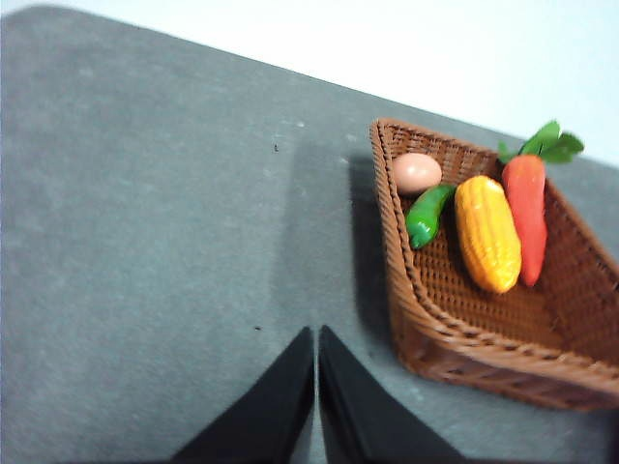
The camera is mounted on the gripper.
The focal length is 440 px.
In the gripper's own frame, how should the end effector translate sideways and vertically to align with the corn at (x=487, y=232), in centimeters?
13.4 cm right; 5.1 cm down.
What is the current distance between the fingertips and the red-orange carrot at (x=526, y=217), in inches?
Roughly 13.4 in.
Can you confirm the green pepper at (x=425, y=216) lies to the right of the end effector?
Yep.
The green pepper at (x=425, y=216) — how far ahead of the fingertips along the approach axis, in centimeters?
Roughly 23.7 cm.
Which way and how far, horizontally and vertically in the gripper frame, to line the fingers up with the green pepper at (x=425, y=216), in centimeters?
8.8 cm right; 4.2 cm down.
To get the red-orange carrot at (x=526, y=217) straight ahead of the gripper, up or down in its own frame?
Down.
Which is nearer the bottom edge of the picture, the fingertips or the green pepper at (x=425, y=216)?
The fingertips.
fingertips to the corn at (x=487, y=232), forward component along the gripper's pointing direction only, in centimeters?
Roughly 22.1 cm.
